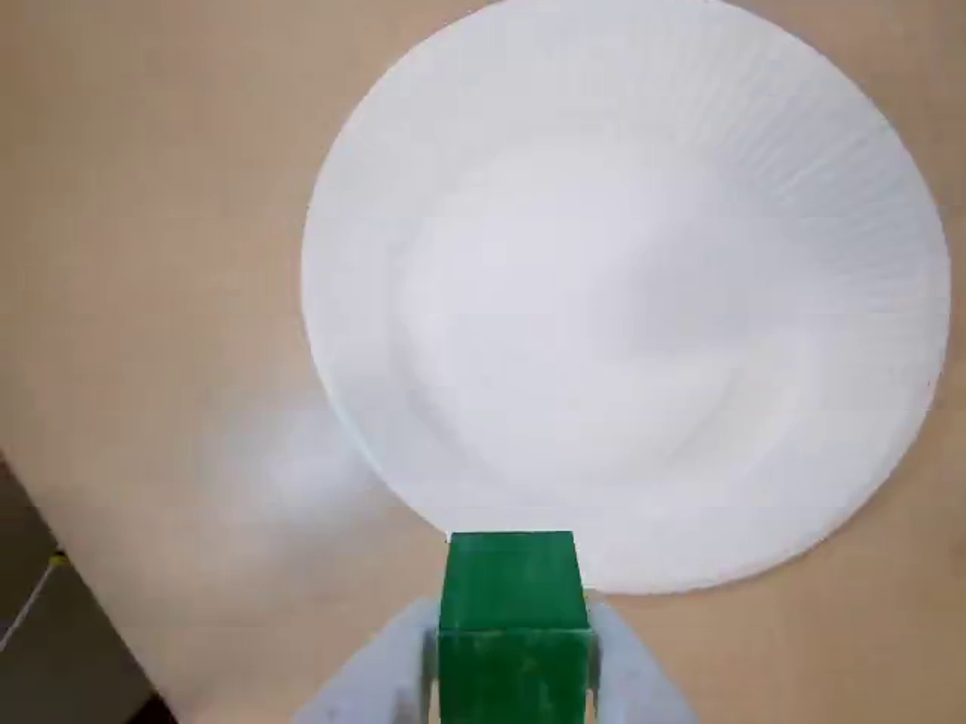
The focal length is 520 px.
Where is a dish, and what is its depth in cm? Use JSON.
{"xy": [634, 287], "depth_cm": 15.3}
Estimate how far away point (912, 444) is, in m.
0.155
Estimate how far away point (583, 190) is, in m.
0.146
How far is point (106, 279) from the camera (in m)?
0.207
